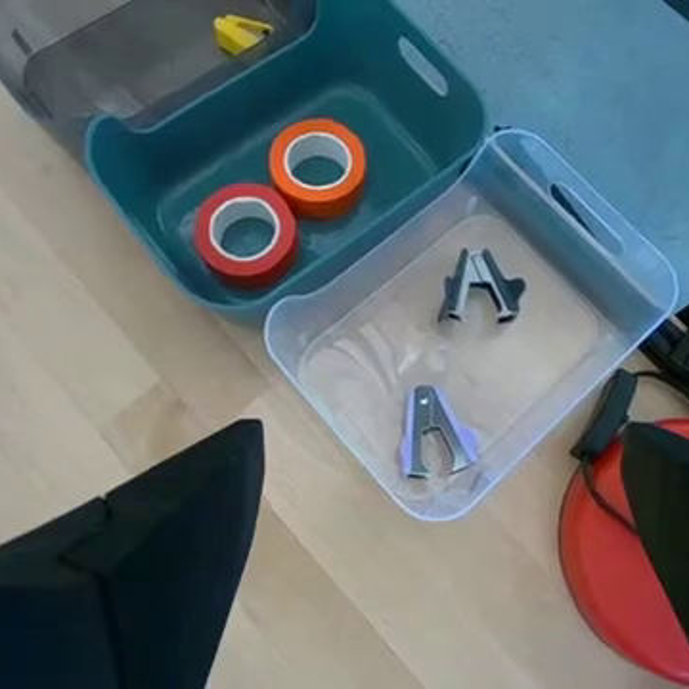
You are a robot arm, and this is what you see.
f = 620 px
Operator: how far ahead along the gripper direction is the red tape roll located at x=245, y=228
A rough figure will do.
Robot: It's 30 cm.
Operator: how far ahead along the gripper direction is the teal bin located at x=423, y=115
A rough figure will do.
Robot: It's 34 cm.
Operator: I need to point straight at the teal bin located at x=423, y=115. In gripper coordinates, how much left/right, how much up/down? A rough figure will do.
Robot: Move the gripper 1 cm right and 5 cm up.
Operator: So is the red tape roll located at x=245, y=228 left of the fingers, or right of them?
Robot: Left.
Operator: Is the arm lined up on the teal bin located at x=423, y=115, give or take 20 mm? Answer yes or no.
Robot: No
